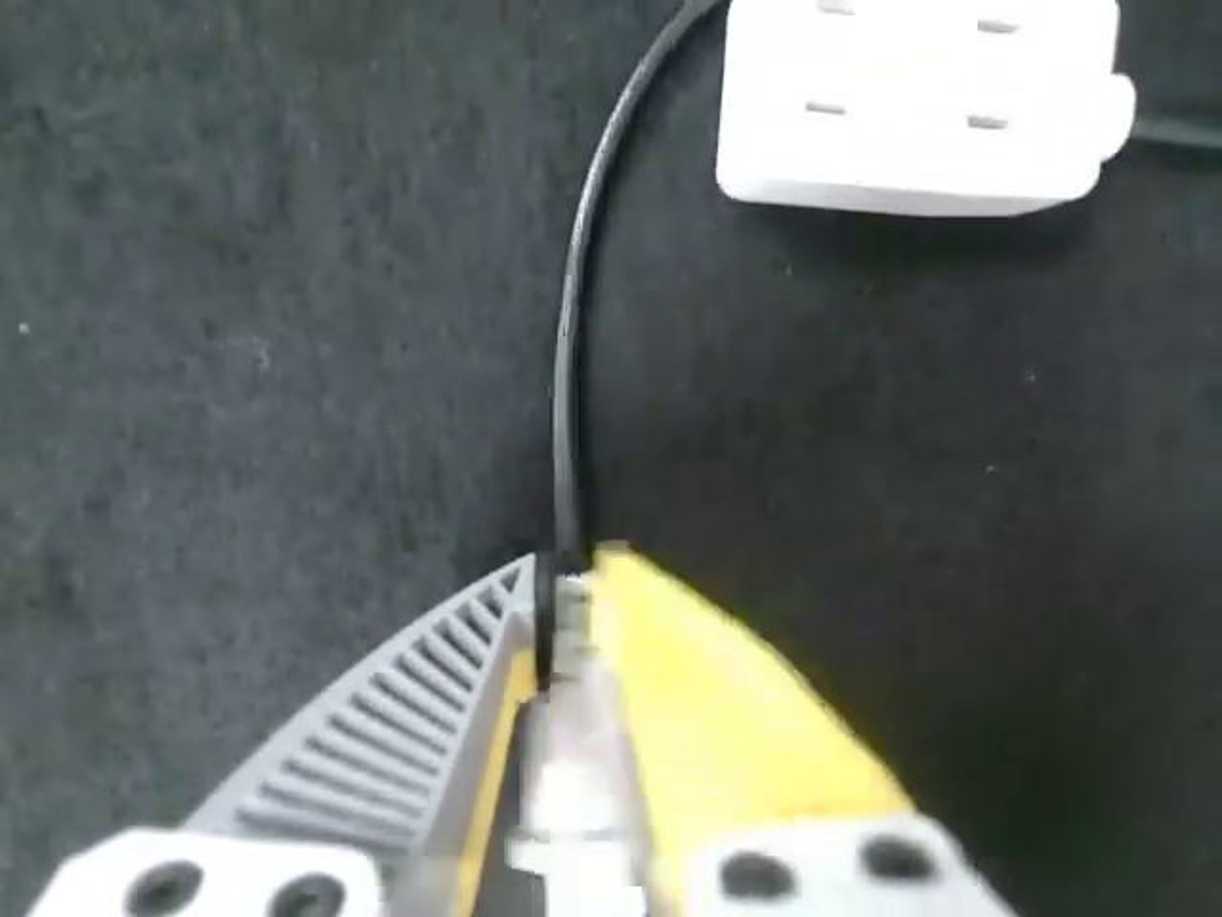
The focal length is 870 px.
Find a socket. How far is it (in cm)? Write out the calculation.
Pixel: (917, 106)
Opposite edges: (722, 107), (1135, 107)
Apparent size = 1135 - 722 = 413 px
True size ≈ 5.8 cm
Distance from the camera = focal length × true size / apparent size = 870 × 5.8 / 413 = 12.2 cm
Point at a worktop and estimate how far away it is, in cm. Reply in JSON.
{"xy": [231, 287], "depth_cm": 13.3}
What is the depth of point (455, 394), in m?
0.136
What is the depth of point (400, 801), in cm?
8.6
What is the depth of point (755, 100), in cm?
12.1
